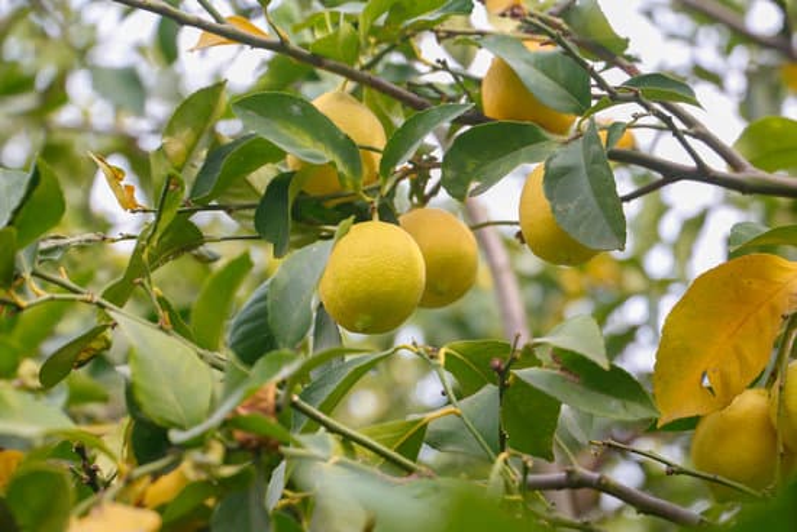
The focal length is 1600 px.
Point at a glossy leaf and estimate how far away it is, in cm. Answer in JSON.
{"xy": [302, 132], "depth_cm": 101.6}
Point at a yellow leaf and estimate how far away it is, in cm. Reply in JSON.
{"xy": [222, 39], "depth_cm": 116.7}
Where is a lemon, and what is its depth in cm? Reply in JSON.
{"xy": [373, 279], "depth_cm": 97.0}
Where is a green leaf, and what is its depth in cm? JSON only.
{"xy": [593, 389], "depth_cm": 92.3}
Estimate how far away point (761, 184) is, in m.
1.114
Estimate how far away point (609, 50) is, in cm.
118.4
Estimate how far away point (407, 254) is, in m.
0.985
